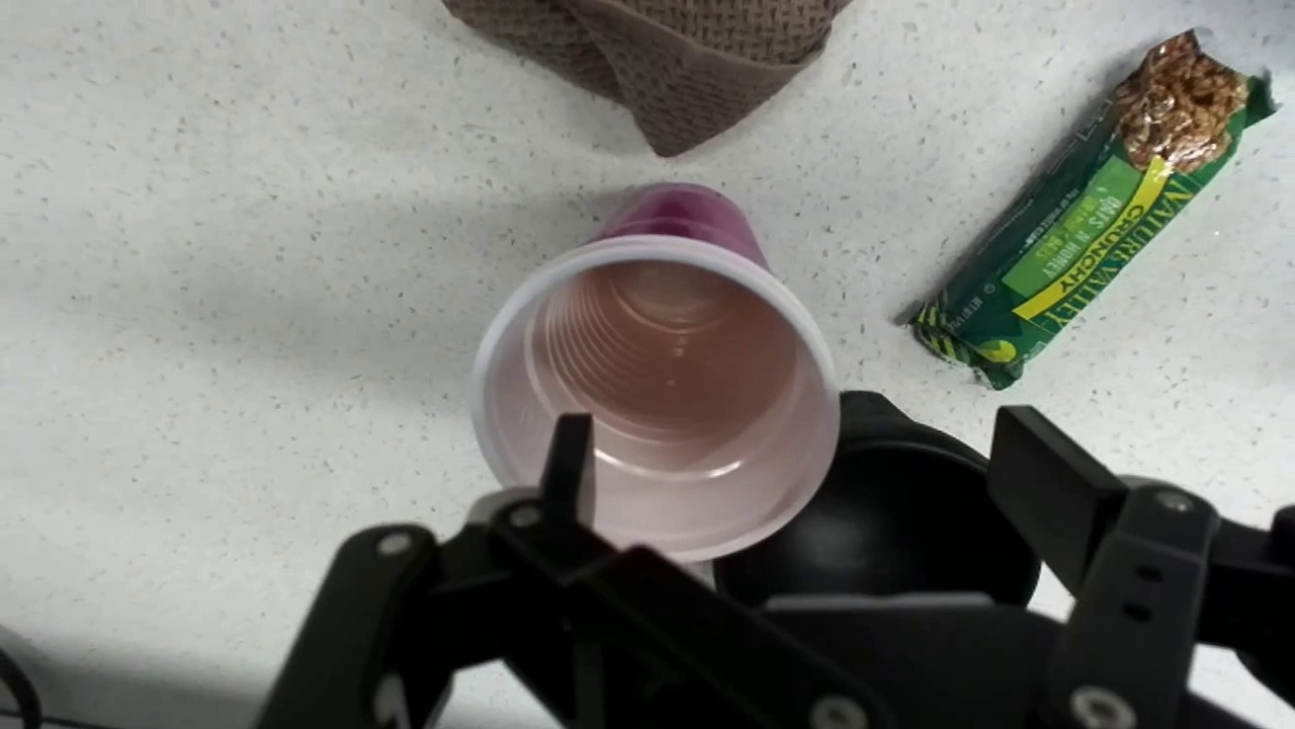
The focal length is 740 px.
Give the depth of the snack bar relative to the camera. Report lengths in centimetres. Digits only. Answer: 25.2
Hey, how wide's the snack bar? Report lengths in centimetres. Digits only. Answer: 4.3
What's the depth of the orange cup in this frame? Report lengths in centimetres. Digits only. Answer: 23.9
